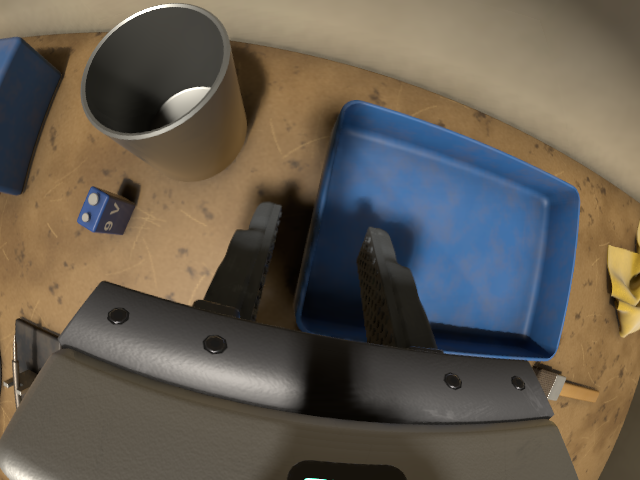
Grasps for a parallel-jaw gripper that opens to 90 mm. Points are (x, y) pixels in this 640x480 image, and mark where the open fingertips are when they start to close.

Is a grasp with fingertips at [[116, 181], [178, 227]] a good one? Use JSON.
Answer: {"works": false, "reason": "blocked"}

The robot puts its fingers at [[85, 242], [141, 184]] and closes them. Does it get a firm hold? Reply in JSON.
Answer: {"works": false, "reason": "blocked"}

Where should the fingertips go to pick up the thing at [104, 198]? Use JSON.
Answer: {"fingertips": [[98, 177], [128, 252]]}

